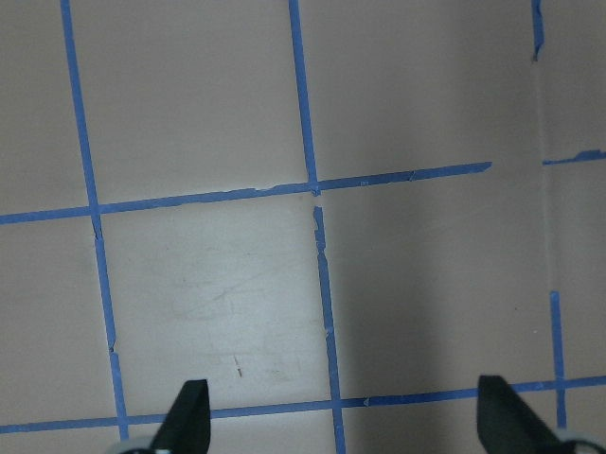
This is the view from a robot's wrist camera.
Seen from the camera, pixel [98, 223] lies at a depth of 47.8 cm.
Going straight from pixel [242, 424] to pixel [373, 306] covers 19.6 cm.
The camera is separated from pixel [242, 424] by 48.9 cm.
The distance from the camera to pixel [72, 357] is 49.0 cm.
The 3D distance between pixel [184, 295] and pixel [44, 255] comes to 16.1 cm.
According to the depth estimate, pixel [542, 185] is 45.7 cm from the camera.
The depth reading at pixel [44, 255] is 48.3 cm.
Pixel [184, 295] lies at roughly 48.1 cm from the camera.
